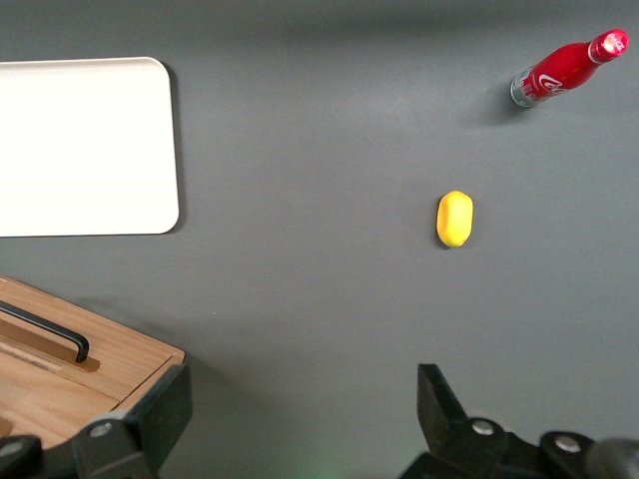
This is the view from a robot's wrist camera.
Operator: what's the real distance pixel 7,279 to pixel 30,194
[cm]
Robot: 14.3
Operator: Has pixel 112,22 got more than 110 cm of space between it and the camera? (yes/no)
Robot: No
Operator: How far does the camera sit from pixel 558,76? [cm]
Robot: 44.8
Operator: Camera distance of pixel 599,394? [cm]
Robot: 62.0
